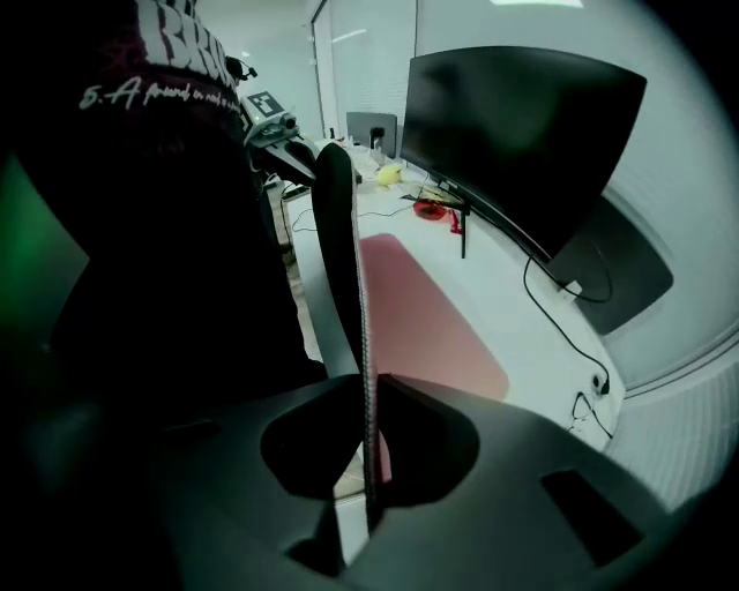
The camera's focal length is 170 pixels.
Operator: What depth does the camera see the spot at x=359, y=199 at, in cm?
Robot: ~57.2 centimetres
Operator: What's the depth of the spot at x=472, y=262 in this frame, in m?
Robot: ~0.391 metres
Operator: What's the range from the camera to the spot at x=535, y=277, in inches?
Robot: ~14.3 inches
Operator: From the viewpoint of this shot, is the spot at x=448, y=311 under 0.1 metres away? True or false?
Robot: false
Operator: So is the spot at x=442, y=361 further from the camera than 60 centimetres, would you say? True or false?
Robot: false
